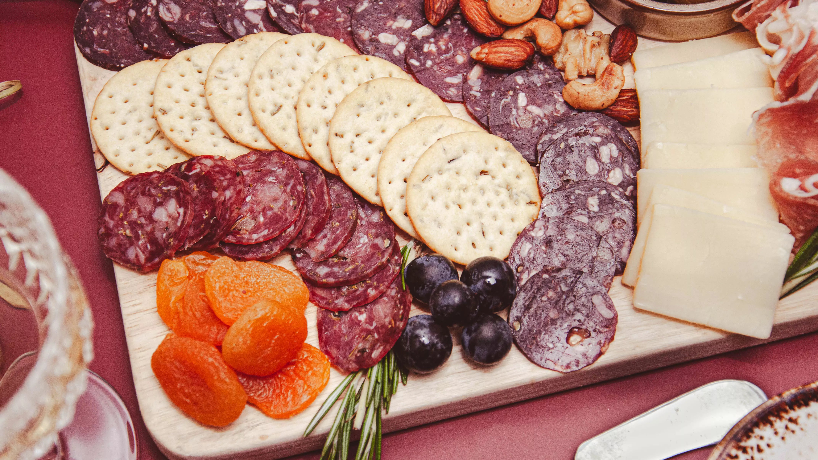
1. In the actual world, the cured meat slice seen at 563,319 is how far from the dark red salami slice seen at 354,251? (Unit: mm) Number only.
84
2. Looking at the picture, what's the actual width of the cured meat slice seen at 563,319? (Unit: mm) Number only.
41
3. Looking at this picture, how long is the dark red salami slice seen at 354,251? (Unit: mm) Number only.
39
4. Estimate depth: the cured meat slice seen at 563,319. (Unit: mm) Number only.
229
